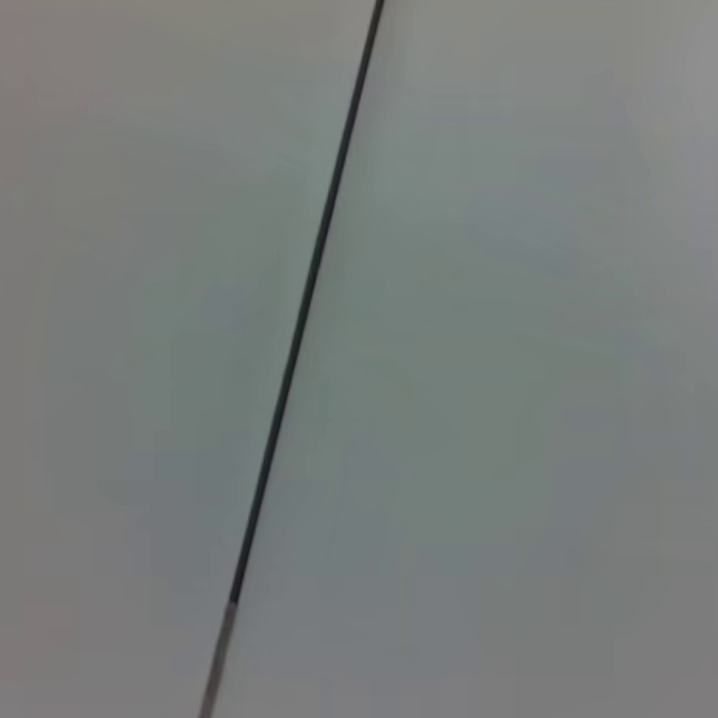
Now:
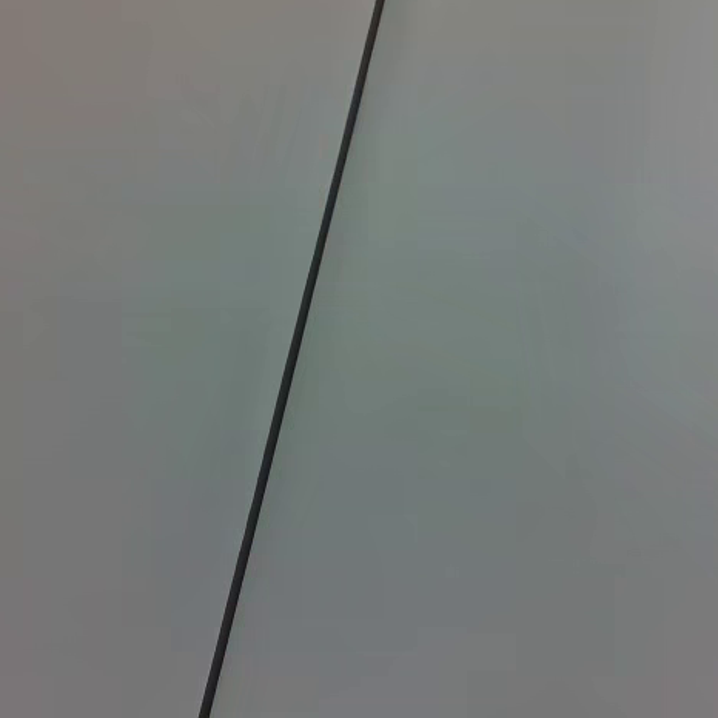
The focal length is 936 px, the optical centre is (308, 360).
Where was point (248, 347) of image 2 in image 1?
[284, 214]
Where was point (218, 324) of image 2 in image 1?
[254, 190]
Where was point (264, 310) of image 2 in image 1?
[299, 177]
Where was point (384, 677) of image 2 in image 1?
[415, 529]
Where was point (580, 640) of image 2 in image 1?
[604, 496]
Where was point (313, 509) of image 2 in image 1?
[347, 373]
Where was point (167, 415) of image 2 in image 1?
[205, 279]
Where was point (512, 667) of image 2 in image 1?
[537, 521]
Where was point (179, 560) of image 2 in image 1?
[219, 418]
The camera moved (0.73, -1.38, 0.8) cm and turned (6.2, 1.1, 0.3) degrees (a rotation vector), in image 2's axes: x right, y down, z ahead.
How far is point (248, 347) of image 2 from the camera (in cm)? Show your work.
In image 1: (284, 214)
Lens distortion: small
Corrected for the turn = (284, 214) rotated by (-6.2, -1.1, -0.3) degrees = (266, 317)
Disparity in y = 317 − 347 = -30 px
Pixels from centre = 317 − 360 = -43 px
Depth = (focal length × move down − pixels from centre × move ahead) ÷ disparity = (936 × (-1.38) − (-43) × 0.8) ÷ (-30) = (-1291.68 − (-34.4)) ÷ (-30) = -1257.28 ÷ (-30) = 41.9 cm
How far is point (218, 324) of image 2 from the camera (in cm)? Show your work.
In image 1: (254, 190)
Lens distortion: small
Corrected for the turn = (254, 190) rotated by (-6.2, -1.1, -0.3) degrees = (236, 293)
Disparity in y = 293 − 324 = -31 px
Pixels from centre = 293 − 360 = -67 px
Depth = (focal length × move down − pixels from centre × move ahead) ÷ disparity = (936 × (-1.38) − (-67) × 0.8) ÷ (-31) = (-1291.68 − (-53.6)) ÷ (-31) = -1238.08 ÷ (-31) = 39.9 cm
